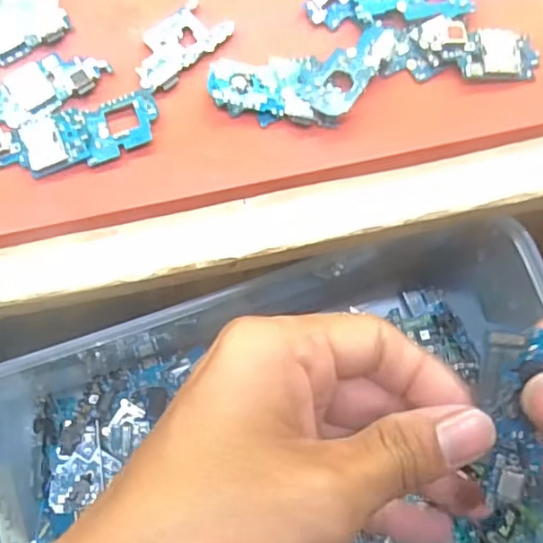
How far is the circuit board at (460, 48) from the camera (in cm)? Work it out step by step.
Edges: (386, 60), (538, 60)
True span ~ 5.4 cm
Span in the image = 538 - 386 = 152 px
Focal length ~ 580 px
Depth = focal length * true span / span in the image = 580 * 5.4 / 152 = 20.6 cm
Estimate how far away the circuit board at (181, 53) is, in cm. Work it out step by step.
Edges: (146, 90), (229, 20)
True span ~ 3.9 cm
Span in the image = sqrt((229 - 146)**2 + (90 - 20)**2) = 109 px
Depth = focal length * true span / span in the image = 580 * 3.9 / 109 = 20.8 cm
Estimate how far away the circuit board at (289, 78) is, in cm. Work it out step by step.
Edges: (207, 90), (393, 50)
True span ~ 6.6 cm
Span in the image = sqrt((393 - 207)**2 + (90 - 50)**2) = 190 px
Depth = focal length * true span / span in the image = 580 * 6.6 / 190 = 20.1 cm
